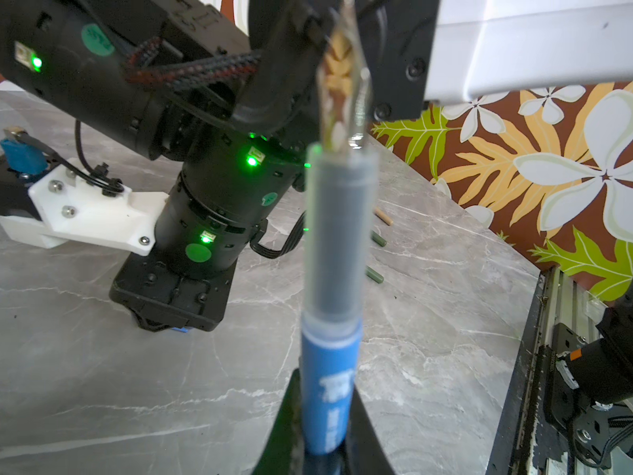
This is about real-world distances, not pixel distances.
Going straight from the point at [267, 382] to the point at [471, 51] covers 260 mm.
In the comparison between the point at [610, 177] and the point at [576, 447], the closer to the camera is the point at [576, 447].
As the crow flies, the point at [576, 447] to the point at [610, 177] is 455 mm.
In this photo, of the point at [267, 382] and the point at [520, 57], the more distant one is the point at [267, 382].
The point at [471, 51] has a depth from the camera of 92 mm.
